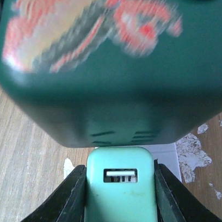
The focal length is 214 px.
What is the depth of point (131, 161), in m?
0.079
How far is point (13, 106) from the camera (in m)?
0.173
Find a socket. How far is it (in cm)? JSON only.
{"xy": [120, 201], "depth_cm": 7.5}
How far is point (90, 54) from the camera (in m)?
0.041
